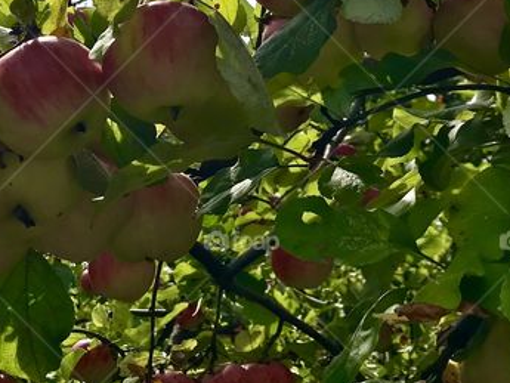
- i need the depth for the green leaf seen at column 27, row 320
(in centimetres)
- 65.7 cm
